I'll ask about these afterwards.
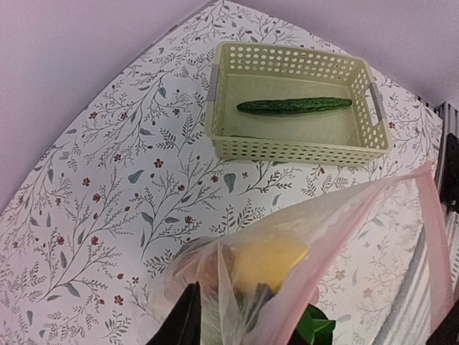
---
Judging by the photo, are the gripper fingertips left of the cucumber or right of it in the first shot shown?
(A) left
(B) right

(A) left

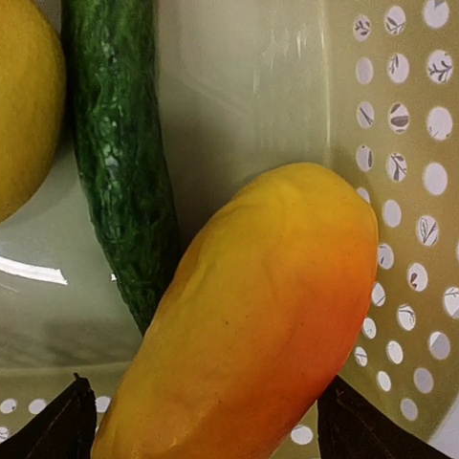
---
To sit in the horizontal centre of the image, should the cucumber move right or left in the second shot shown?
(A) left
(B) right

(B) right

